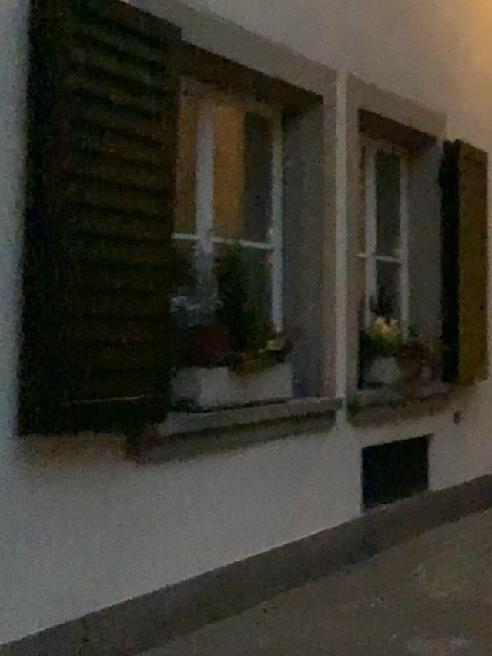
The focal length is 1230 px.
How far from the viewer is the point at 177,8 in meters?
4.93

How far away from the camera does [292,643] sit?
4713 millimetres

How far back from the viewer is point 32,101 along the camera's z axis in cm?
412

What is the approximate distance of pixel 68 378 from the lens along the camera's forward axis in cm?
423

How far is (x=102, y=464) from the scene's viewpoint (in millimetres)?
4567
